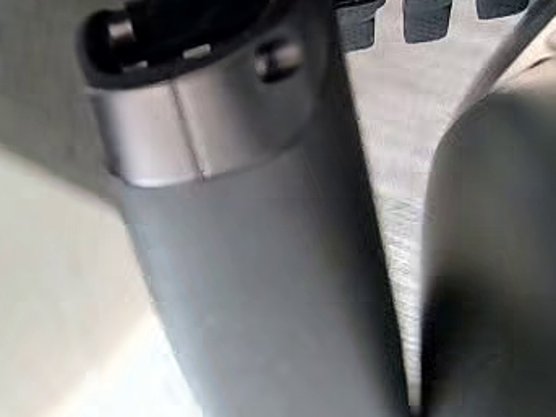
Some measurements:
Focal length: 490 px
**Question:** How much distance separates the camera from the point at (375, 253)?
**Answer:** 6.6 centimeters

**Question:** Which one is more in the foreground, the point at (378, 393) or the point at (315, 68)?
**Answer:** the point at (315, 68)

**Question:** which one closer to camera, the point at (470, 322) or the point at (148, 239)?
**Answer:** the point at (148, 239)

